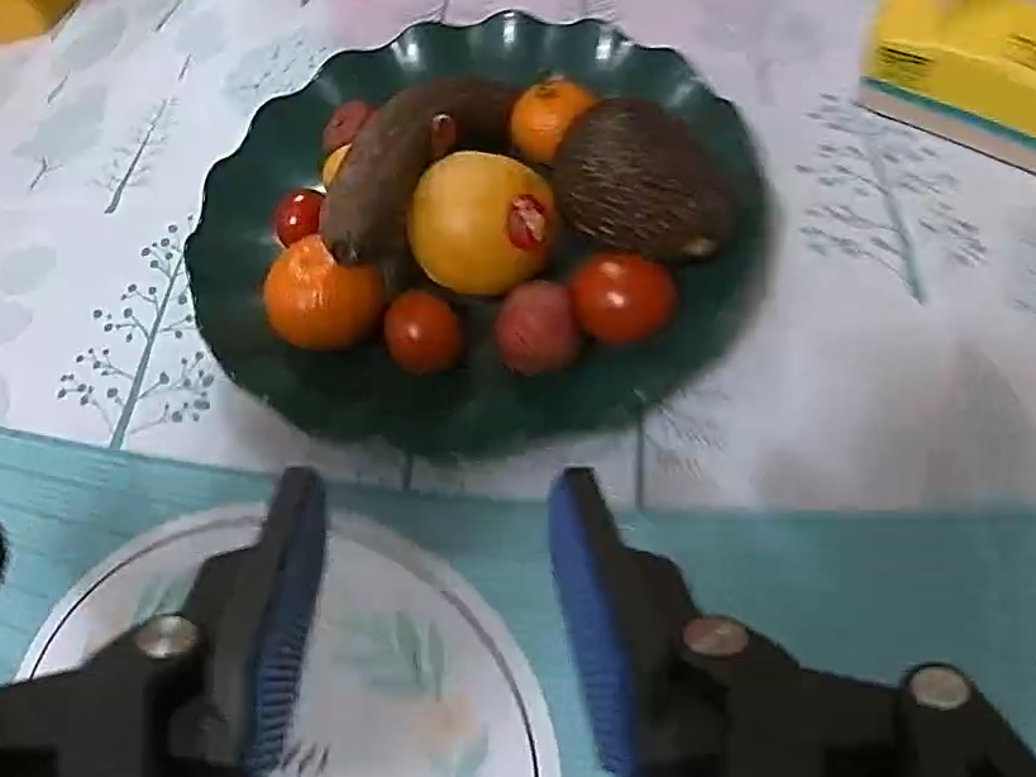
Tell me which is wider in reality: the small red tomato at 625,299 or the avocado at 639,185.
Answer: The avocado
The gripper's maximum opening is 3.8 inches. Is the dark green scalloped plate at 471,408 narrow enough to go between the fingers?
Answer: Nope
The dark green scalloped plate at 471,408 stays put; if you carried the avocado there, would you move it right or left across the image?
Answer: Left
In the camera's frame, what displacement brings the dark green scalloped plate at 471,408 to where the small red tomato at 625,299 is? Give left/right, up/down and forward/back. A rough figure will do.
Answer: 2 inches right, 2 inches up, 0 inches back
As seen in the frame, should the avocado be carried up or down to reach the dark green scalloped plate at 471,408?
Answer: Down
